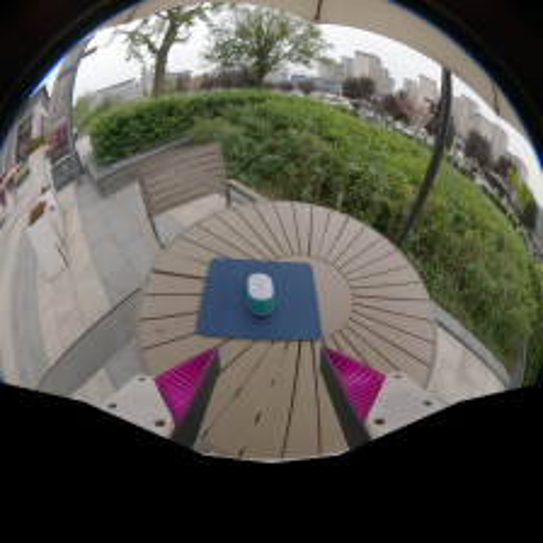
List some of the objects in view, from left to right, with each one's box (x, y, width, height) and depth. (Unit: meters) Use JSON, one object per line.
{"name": "wooden slatted chair", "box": [136, 143, 94, 104], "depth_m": 0.879}
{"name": "blue mouse pad", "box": [196, 259, 126, 80], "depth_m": 0.427}
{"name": "white and teal mouse", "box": [247, 274, 29, 41], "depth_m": 0.426}

